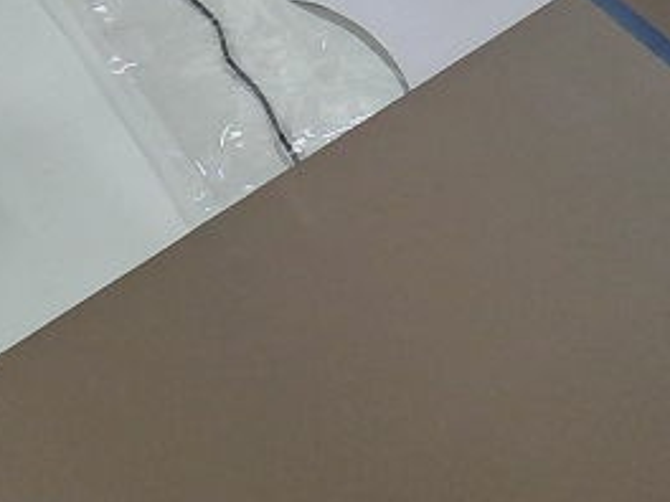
Estimate how far from the lens pixel (87,406) is. -> It's 53.6 cm away.
Estimate how far from the lens pixel (579,472) is. -> It's 47.6 cm away.
Estimate how far from the lens pixel (531,361) is. -> It's 50.8 cm away.
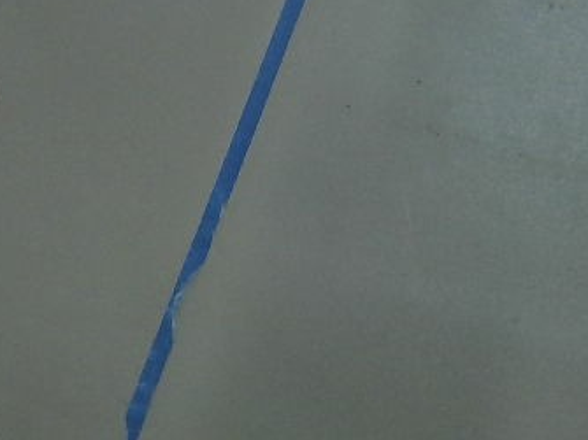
Estimate how far from the lens pixel (469,319) is. -> It's 37.6 cm away.
Estimate how far from the lens pixel (537,149) is. -> It's 39.0 cm away.
Estimate how far from the lens pixel (372,281) is. -> It's 38.7 cm away.
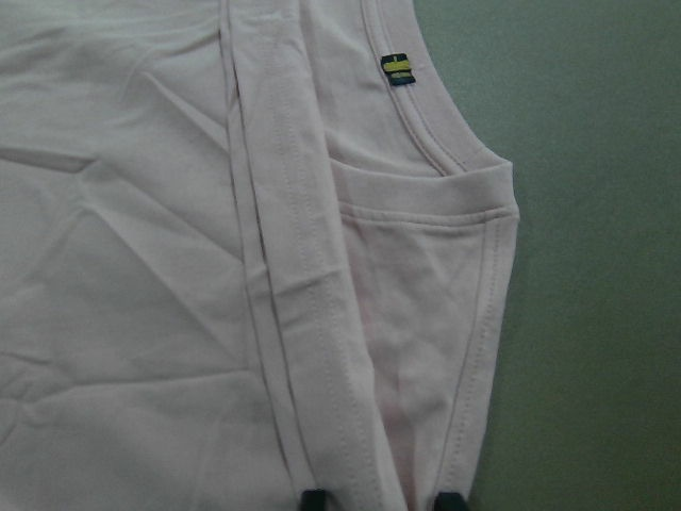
Estimate how far from the lens pixel (246,412) is. -> It's 16.3 cm away.
Estimate how far from the lens pixel (527,144) is. -> It's 20.3 cm away.
Estimate how far from the lens pixel (152,462) is. -> It's 15.7 cm away.
